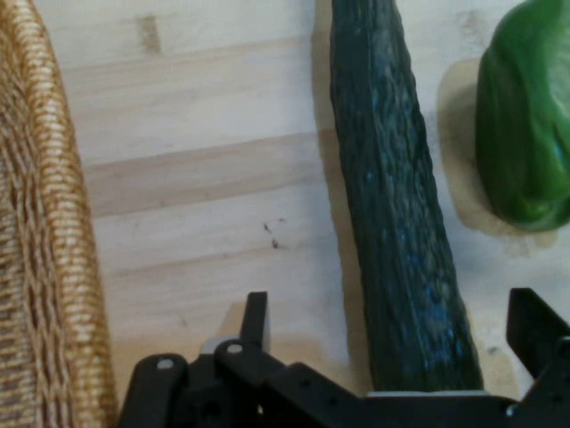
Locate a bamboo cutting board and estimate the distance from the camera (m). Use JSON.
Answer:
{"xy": [205, 179], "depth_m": 0.233}

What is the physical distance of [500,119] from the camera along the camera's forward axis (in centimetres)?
20.7

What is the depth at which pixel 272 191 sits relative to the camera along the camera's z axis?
0.232m

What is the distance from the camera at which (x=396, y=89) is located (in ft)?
0.678

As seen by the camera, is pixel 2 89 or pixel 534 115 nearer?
pixel 534 115

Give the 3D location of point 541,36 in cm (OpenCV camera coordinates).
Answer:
(9.0, -6.2, 19.1)

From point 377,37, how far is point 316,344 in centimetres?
12.3

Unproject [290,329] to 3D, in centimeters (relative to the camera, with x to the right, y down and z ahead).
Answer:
(0.2, 4.7, 21.7)

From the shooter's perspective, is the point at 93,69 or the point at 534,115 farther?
the point at 93,69

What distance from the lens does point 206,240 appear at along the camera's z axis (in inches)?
8.89

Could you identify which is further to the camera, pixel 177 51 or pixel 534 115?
pixel 177 51

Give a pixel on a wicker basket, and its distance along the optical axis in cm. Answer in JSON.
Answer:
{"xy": [35, 223], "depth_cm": 21.7}

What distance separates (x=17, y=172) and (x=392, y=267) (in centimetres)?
15.6

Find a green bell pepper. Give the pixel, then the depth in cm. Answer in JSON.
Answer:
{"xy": [525, 134], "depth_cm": 19.0}

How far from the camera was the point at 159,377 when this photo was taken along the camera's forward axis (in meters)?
0.117

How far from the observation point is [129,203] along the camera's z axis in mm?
229

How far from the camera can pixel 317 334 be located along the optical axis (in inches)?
8.52

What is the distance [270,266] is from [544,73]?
124 mm

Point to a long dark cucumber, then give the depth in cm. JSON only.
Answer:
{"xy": [392, 195], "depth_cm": 20.0}

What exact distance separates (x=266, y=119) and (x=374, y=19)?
6.2cm

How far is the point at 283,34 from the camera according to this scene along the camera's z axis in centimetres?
25.3
